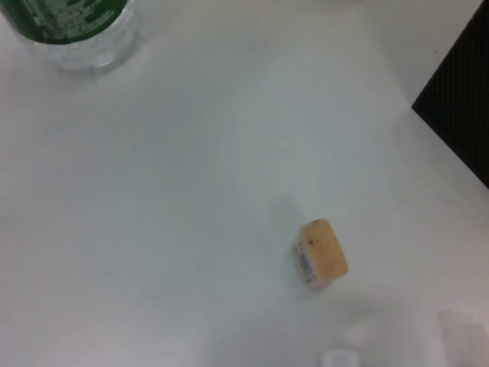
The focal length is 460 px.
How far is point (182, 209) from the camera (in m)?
0.210
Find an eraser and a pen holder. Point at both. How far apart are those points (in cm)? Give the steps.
Eraser: pixel (321, 253), depth ≈ 17.1 cm
Pen holder: pixel (462, 107), depth ≈ 19.6 cm
Offset across the image ≈ 8.5 cm
Depth offset = 19.6 − 17.1 = 2.5 cm
Straight-line distance = √(offset across the image² + depth offset²) = √(8.5² + 2.5²) = 8.9 cm
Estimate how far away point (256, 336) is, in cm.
19.3
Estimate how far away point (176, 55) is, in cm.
23.5
